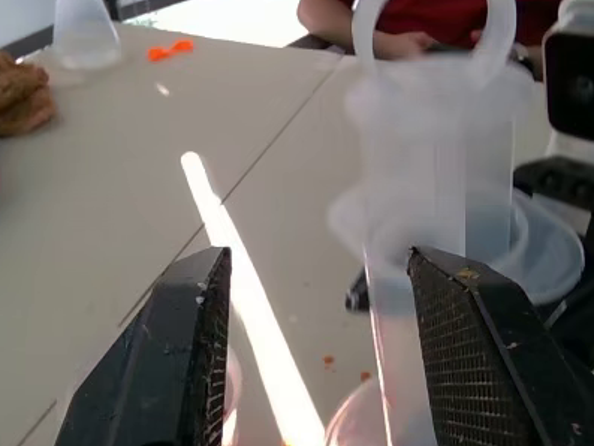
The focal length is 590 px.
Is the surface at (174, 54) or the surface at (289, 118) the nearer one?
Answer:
surface at (289, 118)
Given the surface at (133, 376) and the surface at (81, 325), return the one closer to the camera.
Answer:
surface at (133, 376)
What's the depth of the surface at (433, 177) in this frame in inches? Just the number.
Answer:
4.9
